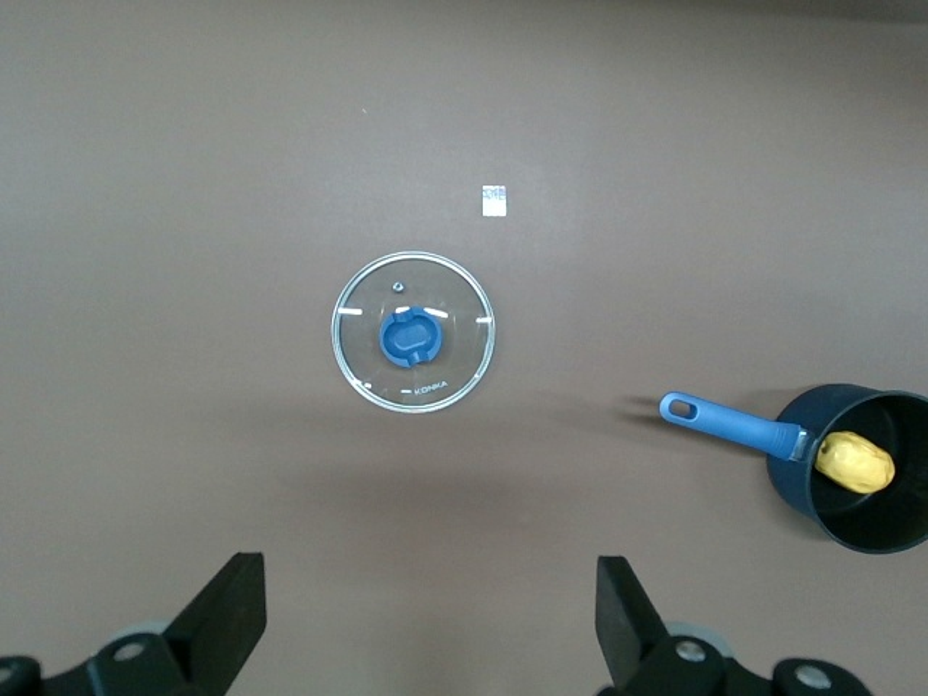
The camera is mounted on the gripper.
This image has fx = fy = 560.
Could you tell me the side and height adjustment to line the gripper up with the blue lid knob, in centimeters? Answer: Left: 4.6 centimetres / up: 4.9 centimetres
Looking down the gripper's axis, how far ahead of the tips is the blue lid knob, in centimeters? Answer: About 39.1 centimetres
